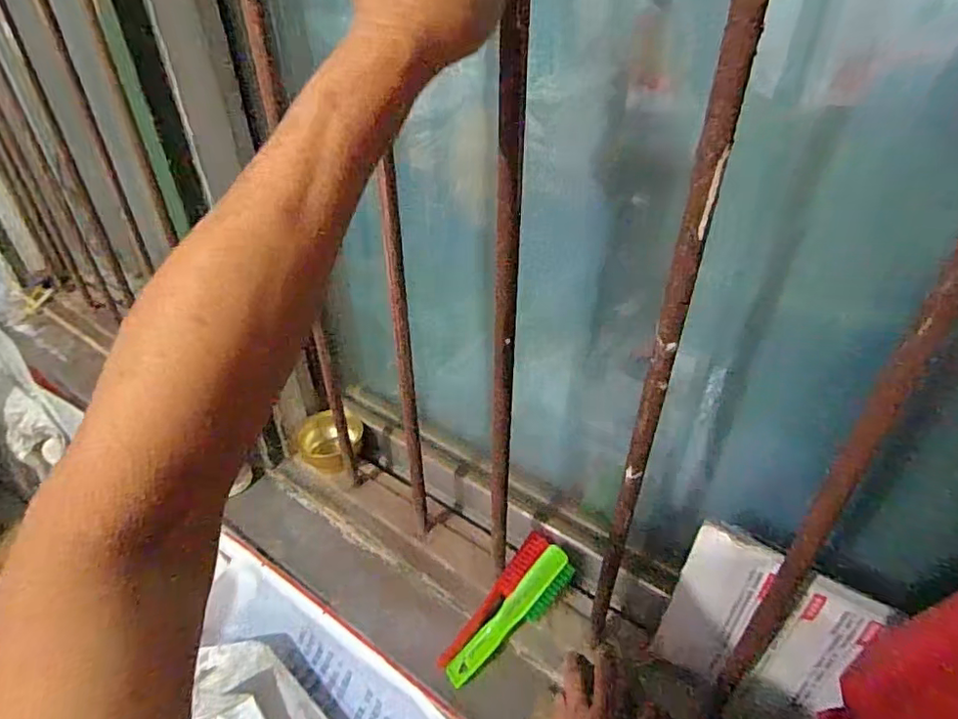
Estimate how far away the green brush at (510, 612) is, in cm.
65.8
